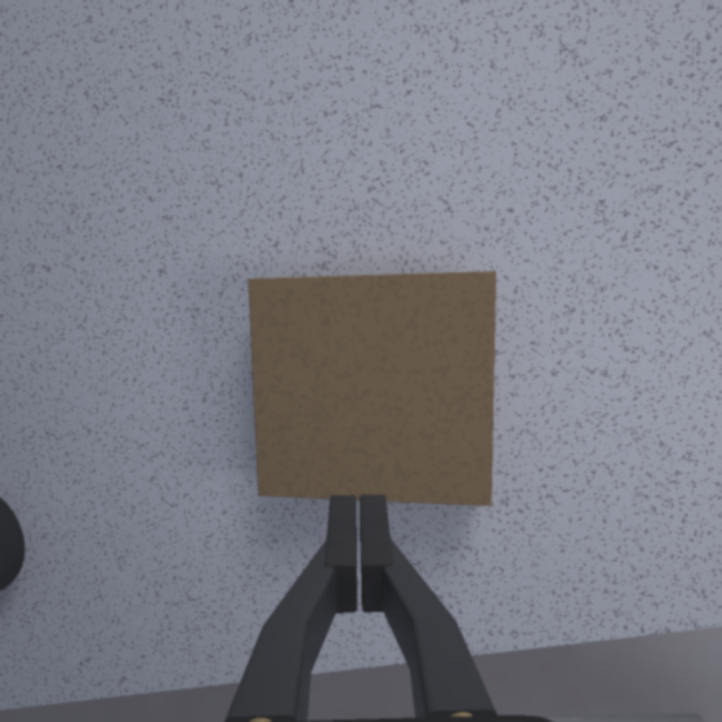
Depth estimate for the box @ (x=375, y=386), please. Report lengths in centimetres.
21.8 centimetres.
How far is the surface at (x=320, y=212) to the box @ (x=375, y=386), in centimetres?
11.2 centimetres.
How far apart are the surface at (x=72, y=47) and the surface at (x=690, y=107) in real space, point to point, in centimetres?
36.3 centimetres.
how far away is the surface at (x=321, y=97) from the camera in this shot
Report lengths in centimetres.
23.7 centimetres.
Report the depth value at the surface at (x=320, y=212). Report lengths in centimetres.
24.5 centimetres.
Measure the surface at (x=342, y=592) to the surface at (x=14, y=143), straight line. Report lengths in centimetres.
34.1 centimetres.
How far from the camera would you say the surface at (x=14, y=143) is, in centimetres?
26.6 centimetres.
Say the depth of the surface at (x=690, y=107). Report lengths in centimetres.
21.4 centimetres.
